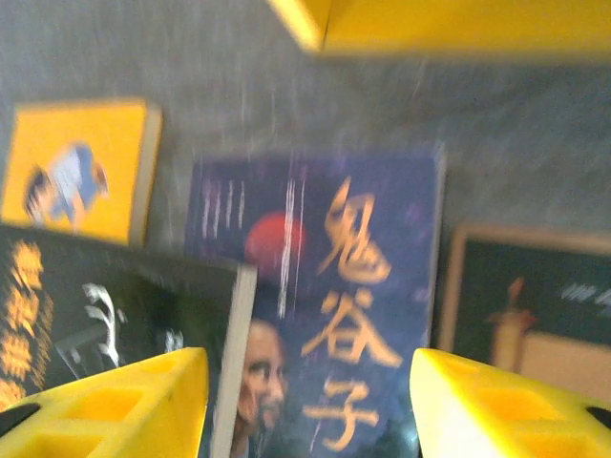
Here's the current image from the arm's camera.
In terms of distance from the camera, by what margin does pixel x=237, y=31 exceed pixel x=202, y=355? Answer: I'd say 15.4 cm.
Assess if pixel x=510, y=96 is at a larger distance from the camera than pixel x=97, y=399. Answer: yes
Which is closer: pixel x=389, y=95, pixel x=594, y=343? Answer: It's pixel x=594, y=343.
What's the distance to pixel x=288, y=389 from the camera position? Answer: Pixel x=288, y=389 sits about 18.8 cm away.
